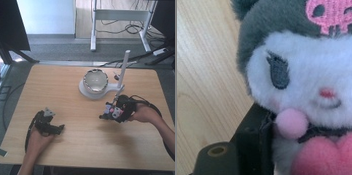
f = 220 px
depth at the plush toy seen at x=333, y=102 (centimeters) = 7.1
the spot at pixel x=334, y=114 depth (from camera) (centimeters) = 7.2
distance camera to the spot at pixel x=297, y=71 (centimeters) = 7.2
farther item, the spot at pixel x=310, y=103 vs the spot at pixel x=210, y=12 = spot at pixel x=210, y=12
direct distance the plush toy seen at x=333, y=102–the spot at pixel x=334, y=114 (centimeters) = 0.5
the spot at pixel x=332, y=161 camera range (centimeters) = 6.8
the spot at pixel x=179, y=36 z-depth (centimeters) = 19.0
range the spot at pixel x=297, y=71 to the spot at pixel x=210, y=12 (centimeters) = 13.3
